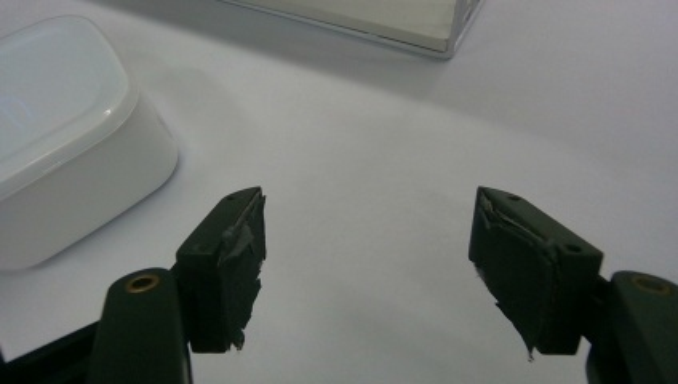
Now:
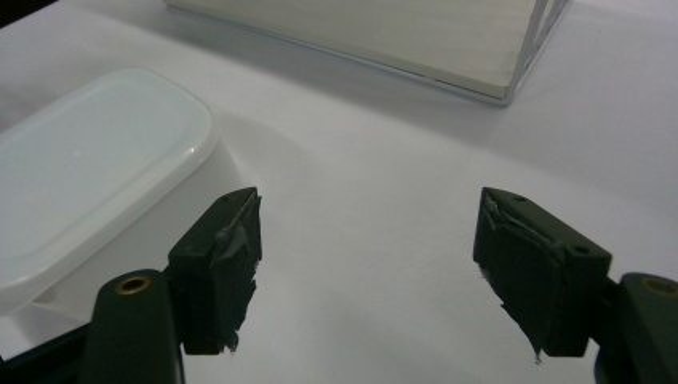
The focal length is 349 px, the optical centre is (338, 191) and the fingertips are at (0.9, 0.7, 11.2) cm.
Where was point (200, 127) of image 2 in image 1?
[117, 87]
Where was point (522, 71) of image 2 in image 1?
[461, 23]
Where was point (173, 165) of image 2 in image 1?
[89, 126]
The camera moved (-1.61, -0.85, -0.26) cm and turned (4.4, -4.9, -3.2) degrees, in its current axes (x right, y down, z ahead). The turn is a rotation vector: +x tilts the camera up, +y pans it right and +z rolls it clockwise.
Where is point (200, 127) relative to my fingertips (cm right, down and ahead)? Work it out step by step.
Same point in image 1: (117, 87)
Lens distortion: small
With the camera's turn undone = (117, 87) rotated by (-4.4, 4.9, 3.2) degrees = (166, 109)
Shift in x = 166 - 200 = -34 px
Pixels from centre = 166 - 338 = -172 px
Depth = (focal length * move right - pixels from centre * move ahead) / shift = (349 * (-1.61) - (-172) * (-0.26)) / (-34) = (-561.89 - 44.72) / (-34) = -606.61 / (-34) = 17.8 cm
Right of the camera = (x - centre x) * depth / focal length = (200 - 338) * 17.8 / 349 = -7.0 cm
Down from the camera = (y - centre y) * depth / focal length = (127 - 191) * 17.8 / 349 = -3.3 cm
Offset = (right, down, depth) - fingertips = (-7.0, -3.3, 17.8) - (0.9, 0.7, 11.2) = (-7.9, -4.0, 6.6) cm
Would the fingertips close on that exact spot? no
